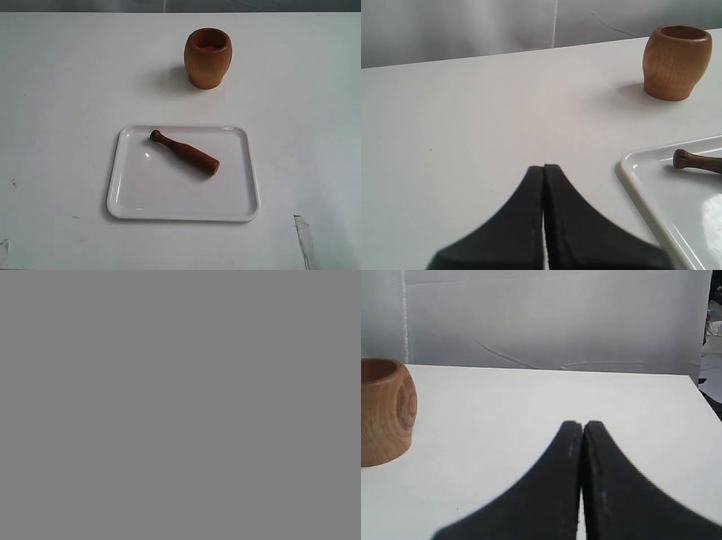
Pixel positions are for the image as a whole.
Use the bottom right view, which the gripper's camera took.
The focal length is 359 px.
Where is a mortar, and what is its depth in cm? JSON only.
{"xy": [377, 411], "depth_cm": 41.2}
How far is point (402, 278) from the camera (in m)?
0.756
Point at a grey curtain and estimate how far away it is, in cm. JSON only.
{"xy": [557, 285], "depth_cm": 77.4}
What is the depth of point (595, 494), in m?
0.075
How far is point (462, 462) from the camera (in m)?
0.454
